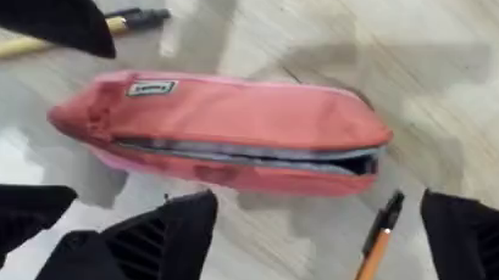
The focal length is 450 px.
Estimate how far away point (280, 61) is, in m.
0.359
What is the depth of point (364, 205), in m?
0.388
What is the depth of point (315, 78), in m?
0.363
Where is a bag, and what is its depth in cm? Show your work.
Location: (238, 134)
Edge pixels: (49, 116), (381, 147)
Span in the image = √((381 − 49)² + (147 − 116)²) = 333 px
Physical span ≈ 21.6 cm
Distance from the camera = focal length × physical span ÷ span in the image = 450 × 21.6 ÷ 333 = 29.2 cm
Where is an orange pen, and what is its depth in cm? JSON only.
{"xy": [376, 245], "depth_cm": 38.7}
